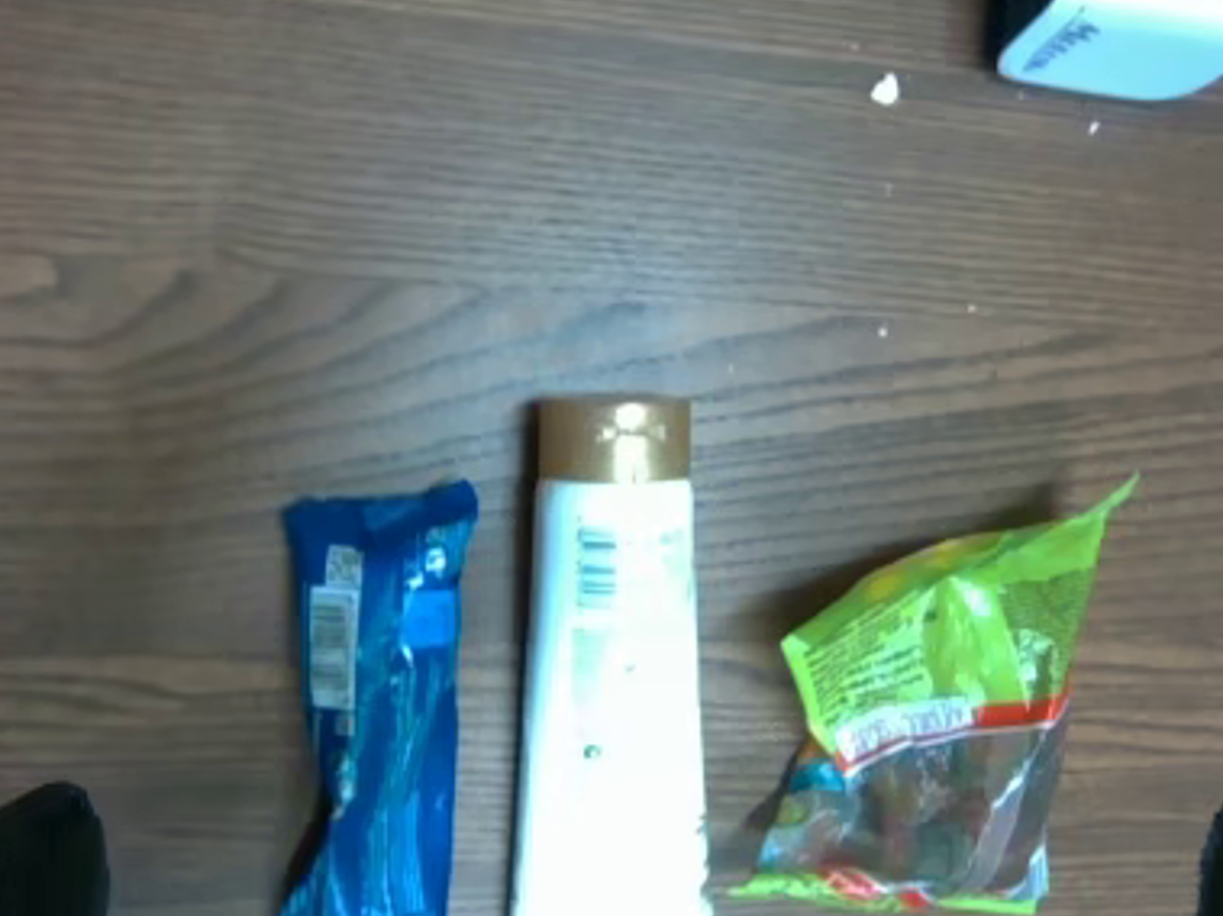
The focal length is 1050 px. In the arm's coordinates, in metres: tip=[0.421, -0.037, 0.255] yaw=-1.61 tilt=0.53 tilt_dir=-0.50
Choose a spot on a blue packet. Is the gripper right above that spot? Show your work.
Blue packet: pixel (372, 543)
Where the gripper would land: (446, 595)
Gap right in the picture ≈ -0.023 m
Gap up in the picture ≈ 0.016 m
Picture right, in the arm's axes = (cos(yaw), sin(yaw)) = (cos(-1.61), sin(-1.61)) = (-0.039, -0.999)
Picture up, in the arm's axes = (-sin(yaw), cos(yaw)) = (0.999, -0.039)
Move = gap right × picture right + gap up × picture up = -0.023 × (-0.039, -0.999) + 0.016 × (0.999, -0.039) = (0.017, 0.022) m
New position = tip + move = (0.421, -0.037) + (0.017, 0.022) = (0.438, -0.015) m
Distance to move = √(0.017² + 0.022²) = 0.028 m
Lined up (within 0.02 m)? 0.028 ≥ 0.02, so no
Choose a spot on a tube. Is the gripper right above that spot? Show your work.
Tube: pixel (611, 914)
Where the gripper would land: (446, 595)
Gap right in the picture ≈ 0.055 m
Gap up in the picture ≈ -0.107 m
Picture right, in the arm's axes = (cos(yaw), sin(yaw)) = (cos(-1.61), sin(-1.61)) = (-0.039, -0.999)
Picture up, in the arm's axes = (-sin(yaw), cos(yaw)) = (0.999, -0.039)
Move = gap right × picture right + gap up × picture up = 0.055 × (-0.039, -0.999) + (-0.107) × (0.999, -0.039) = (-0.109, -0.051) m
New position = tip + move = (0.421, -0.037) + (-0.109, -0.051) = (0.312, -0.088) m
Distance to move = √((-0.109)² + (-0.051)²) = 0.120 m
Lined up (within 0.02 m)? 0.120 ≥ 0.02, so no
